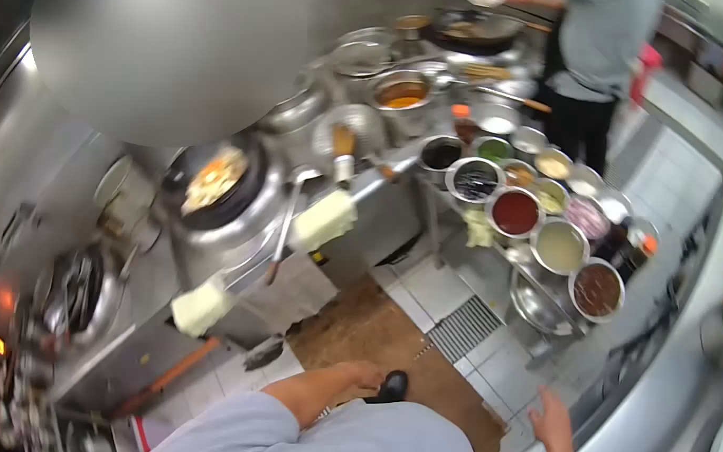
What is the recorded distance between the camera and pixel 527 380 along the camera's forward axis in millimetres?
1267

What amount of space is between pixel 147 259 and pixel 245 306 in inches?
23.30

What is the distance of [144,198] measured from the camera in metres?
1.357

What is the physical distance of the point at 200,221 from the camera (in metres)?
1.099

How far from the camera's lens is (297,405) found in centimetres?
39.3

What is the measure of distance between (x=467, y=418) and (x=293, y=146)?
1.436 metres

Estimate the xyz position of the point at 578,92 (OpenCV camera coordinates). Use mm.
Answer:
(802, -497, 928)

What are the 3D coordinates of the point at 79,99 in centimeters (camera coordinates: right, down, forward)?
(-156.2, -70.7, 117.3)

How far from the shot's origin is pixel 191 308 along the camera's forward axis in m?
0.975

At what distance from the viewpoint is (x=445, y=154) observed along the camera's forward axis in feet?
3.624

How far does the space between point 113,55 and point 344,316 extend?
203.5cm

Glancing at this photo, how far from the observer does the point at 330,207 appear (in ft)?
3.447

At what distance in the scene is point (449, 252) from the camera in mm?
1593

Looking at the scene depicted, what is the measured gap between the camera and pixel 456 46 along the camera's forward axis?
4.674 feet

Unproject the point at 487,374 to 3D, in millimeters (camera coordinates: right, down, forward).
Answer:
(605, 714, 1356)

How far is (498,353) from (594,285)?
86.7cm

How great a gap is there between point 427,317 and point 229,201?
1.095m

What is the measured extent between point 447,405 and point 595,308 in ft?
3.088
